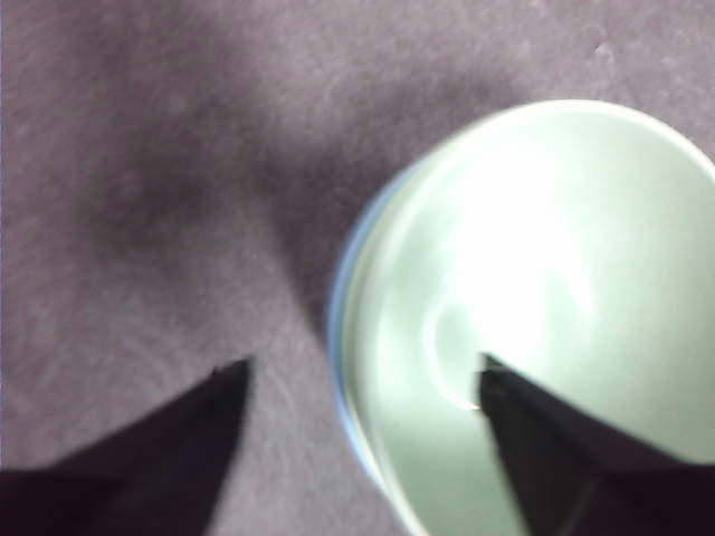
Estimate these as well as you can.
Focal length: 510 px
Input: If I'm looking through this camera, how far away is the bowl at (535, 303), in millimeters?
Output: 217 mm or so.
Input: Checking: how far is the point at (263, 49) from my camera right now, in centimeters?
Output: 21.3 cm.
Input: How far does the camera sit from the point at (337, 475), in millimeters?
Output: 211 mm from the camera.
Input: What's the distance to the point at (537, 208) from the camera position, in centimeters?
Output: Its depth is about 20.3 cm.
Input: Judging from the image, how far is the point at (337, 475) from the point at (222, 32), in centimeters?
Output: 18.9 cm or so.
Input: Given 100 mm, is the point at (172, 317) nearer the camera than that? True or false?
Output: false
